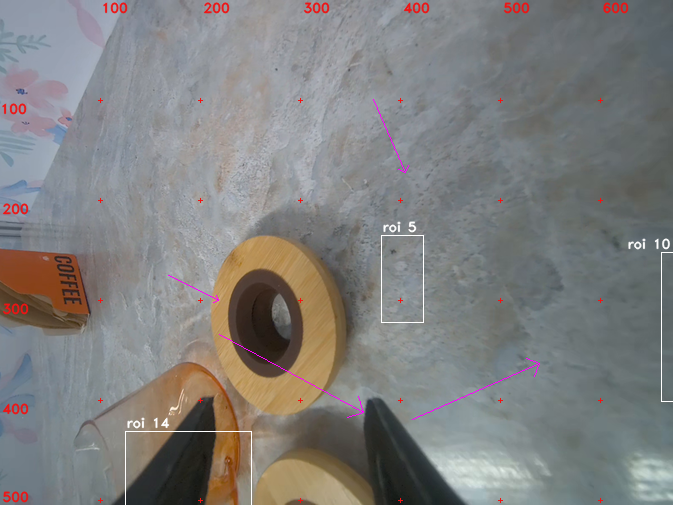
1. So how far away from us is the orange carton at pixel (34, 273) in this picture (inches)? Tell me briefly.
About 12.9in from the camera.
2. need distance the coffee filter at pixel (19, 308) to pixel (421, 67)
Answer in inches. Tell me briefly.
approx 20.6in
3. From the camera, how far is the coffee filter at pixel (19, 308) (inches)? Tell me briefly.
It's roughly 12.5in from the lens.
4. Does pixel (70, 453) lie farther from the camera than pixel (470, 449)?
Yes
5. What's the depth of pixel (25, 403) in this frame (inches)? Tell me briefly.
The depth is 21.6in.
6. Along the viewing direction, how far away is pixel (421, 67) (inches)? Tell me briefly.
The depth is 6.0in.
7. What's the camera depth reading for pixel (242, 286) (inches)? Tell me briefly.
7.0in, roughly.
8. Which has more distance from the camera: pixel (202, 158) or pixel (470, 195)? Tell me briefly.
I think pixel (202, 158).
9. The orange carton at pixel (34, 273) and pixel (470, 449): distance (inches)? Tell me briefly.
Somewhere around 20.3in.
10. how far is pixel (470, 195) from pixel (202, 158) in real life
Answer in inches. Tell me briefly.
Roughly 8.3in.
